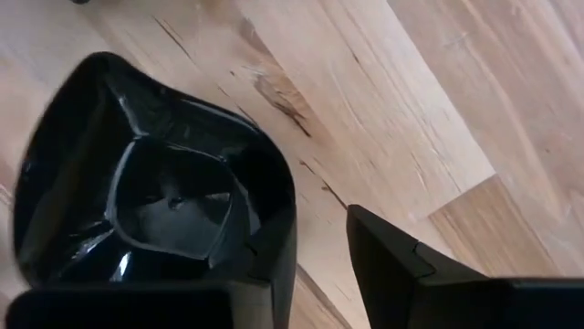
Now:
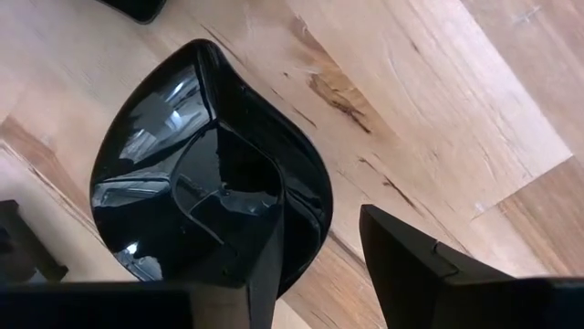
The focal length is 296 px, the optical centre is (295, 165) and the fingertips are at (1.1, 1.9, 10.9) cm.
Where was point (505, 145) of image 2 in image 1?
[436, 159]
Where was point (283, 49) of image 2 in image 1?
[231, 49]
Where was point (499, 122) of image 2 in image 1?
[431, 136]
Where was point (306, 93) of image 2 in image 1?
[251, 93]
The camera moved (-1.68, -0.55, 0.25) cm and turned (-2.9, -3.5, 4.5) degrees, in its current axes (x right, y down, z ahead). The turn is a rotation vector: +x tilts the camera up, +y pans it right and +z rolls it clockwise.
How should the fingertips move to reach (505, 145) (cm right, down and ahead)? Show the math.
Match in image 1: (436, 159)
Lens distortion: small
Without the rotation = (436, 159) rotated by (2.9, 3.5, -4.5) degrees = (458, 131)
Parallax in x = 458 − 505 = -47 px
Pixels from centre = 458 − 295 = 163 px
Depth = (focal length × move right − pixels from centre × move ahead) ÷ parallax = (296 × (-1.68) − 163 × 0.25) ÷ (-47) = (-497.28 − 40.75) ÷ (-47) = -538.03 ÷ (-47) = 11.4 cm
Right of the camera = (x − centre x) × depth ÷ focal length = (505 − 295) × 11.4 ÷ 296 = 8.1 cm
Down from the camera = (y − centre y) × depth ÷ focal length = (145 − 165) × 11.4 ÷ 296 = -0.8 cm
Offset = (right, down, depth) − fingertips = (8.1, -0.8, 11.4) − (1.1, 1.9, 10.9) = (7.0, -2.7, 0.5) cm
Would the fingertips close on that exact spot? no
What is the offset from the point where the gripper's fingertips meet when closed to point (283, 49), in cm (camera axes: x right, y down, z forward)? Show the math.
Match in image 1: (231, 49)
Lens distortion: small
Without the rotation = (231, 49) rotated by (2.9, 3.5, -4.5) degrees = (239, 38)
Parallax in x = 239 − 283 = -44 px
Pixels from centre = 239 − 295 = -56 px
Depth = (focal length × move right − pixels from centre × move ahead) ÷ parallax = (296 × (-1.68) − (-56) × 0.25) ÷ (-44) = (-497.28 − (-14)) ÷ (-44) = -483.28 ÷ (-44) = 11.0 cm
Right of the camera = (x − centre x) × depth ÷ focal length = (283 − 295) × 11.0 ÷ 296 = -0.4 cm
Down from the camera = (y − centre y) × depth ÷ focal length = (49 − 165) × 11.0 ÷ 296 = -4.3 cm
Offset = (right, down, depth) − fingertips = (-0.4, -4.3, 11.0) − (1.1, 1.9, 10.9) = (-1.5, -6.2, 0.1) cm
Would the fingertips close on that exact spot? no
